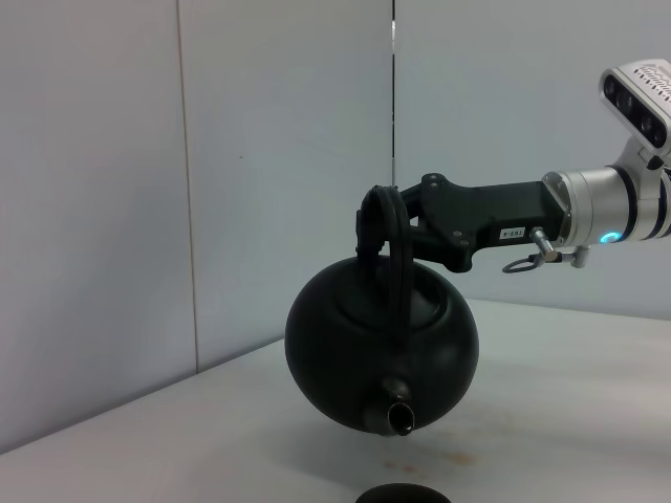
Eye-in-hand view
### Looking at this photo, what's the depth of the teapot at (382, 342)?
A) 67.5 centimeters
B) 226.6 centimeters
C) 36.8 centimeters
D) 123.6 centimeters
C)

### Say the depth of point (157, 171).
A) 58.5 centimeters
B) 8.3 centimeters
C) 30.5 centimeters
D) 15.9 centimeters
A)

### Tell me the distance from the camera to the handle at (397, 272).
A) 145.0 centimeters
B) 36.7 centimeters
C) 91.7 centimeters
D) 58.0 centimeters
B)

### Does the gap between the lens and the spout at (397, 419) exceed 20 centimeters?
A) No
B) Yes
B)

### Where along the depth axis is the counter at (567, 419), counting from the camera?
A) 97.0 centimeters
B) 50.1 centimeters
B)

